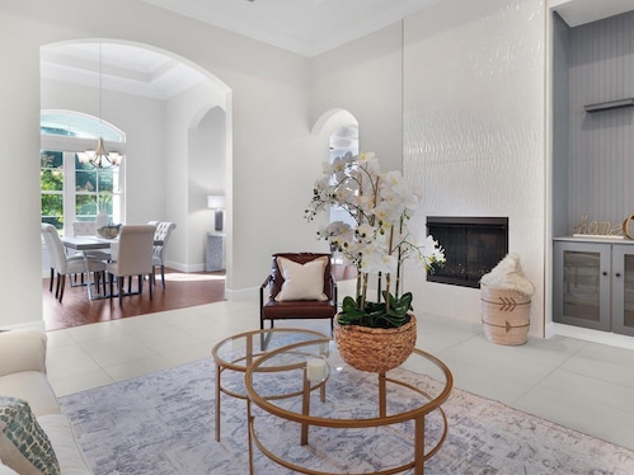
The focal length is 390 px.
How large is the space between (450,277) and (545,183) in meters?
1.42

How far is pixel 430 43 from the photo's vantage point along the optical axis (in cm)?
429

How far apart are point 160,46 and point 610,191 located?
16.6 feet

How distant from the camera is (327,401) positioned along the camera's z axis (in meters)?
2.36

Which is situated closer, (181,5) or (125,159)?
(181,5)

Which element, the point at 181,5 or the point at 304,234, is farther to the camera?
the point at 304,234

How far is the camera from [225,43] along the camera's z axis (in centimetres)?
506

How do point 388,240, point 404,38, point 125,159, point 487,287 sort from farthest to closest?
point 125,159
point 404,38
point 487,287
point 388,240

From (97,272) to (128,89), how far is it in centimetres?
402

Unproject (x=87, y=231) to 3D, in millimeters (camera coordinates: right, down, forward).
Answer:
(-4175, -133, 7583)

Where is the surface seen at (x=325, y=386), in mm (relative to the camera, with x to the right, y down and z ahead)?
(58, 801, 2190)

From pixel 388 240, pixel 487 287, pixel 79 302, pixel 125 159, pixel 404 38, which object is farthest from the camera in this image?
pixel 125 159

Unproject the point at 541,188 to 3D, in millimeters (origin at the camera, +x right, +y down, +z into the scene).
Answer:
(2088, -456, 3475)

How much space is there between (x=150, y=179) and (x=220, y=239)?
209 cm

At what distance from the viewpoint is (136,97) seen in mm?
8226

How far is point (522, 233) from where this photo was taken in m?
3.65

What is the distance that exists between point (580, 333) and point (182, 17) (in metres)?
5.45

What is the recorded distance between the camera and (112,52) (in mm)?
6909

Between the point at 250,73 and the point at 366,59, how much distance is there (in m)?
1.58

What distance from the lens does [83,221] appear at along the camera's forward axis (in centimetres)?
812

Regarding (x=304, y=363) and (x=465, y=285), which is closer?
(x=304, y=363)

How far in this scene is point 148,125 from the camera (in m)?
8.43

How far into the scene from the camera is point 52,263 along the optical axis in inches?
228
